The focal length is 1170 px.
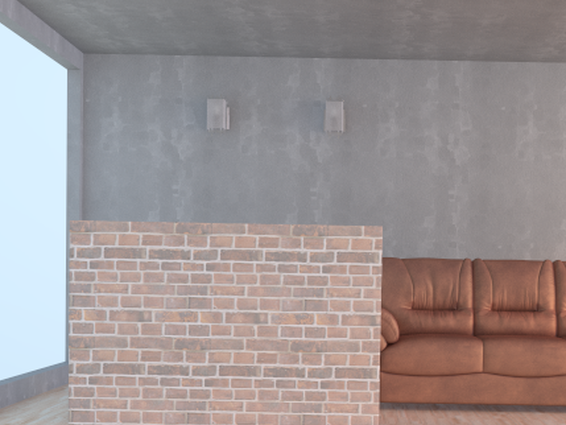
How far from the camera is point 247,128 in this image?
356 inches

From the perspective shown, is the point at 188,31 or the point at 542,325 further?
the point at 188,31

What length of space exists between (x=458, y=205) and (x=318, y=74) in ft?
4.76

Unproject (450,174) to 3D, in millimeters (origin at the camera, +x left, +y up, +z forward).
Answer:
(-1277, 285, 8921)

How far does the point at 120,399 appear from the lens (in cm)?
532

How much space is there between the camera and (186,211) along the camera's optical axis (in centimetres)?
903

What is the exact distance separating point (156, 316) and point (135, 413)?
455mm

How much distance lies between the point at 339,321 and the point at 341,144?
3.84 m

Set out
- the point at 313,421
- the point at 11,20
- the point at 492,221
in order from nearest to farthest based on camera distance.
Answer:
1. the point at 313,421
2. the point at 11,20
3. the point at 492,221

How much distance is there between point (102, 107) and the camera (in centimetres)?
912

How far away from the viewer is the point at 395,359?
7.12 meters

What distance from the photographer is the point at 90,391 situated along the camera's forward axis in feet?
17.5

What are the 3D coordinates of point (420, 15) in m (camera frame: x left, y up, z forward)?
(-0.86, 1.23, 7.46)

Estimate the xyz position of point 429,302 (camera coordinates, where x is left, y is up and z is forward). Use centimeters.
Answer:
(-99, -61, 786)

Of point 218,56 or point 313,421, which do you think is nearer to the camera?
point 313,421

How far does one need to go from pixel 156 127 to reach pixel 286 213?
46.6 inches

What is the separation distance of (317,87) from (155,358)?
4.11 meters

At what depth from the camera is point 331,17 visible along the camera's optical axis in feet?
25.0

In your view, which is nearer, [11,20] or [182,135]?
[11,20]

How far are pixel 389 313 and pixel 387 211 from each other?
187cm

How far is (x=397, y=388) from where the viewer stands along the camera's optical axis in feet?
23.4

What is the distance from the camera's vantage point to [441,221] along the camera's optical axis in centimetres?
890

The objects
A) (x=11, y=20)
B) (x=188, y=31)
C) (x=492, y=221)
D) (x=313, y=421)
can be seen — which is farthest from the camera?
(x=492, y=221)
